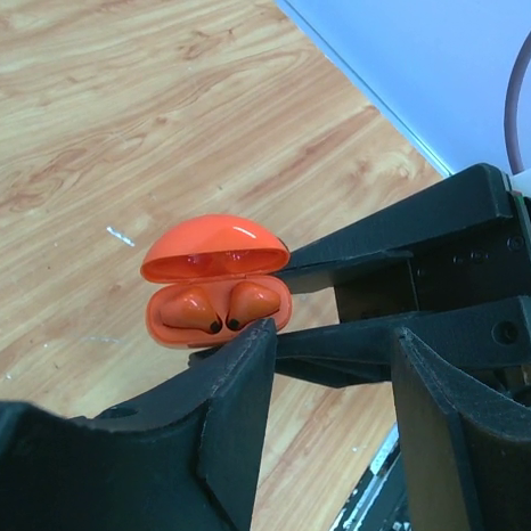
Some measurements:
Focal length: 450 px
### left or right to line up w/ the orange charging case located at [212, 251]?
Left.

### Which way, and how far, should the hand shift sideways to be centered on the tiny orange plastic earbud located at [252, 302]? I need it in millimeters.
About 26 millimeters left.

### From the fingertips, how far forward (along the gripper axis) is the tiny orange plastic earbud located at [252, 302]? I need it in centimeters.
Estimated 0.6 centimeters.

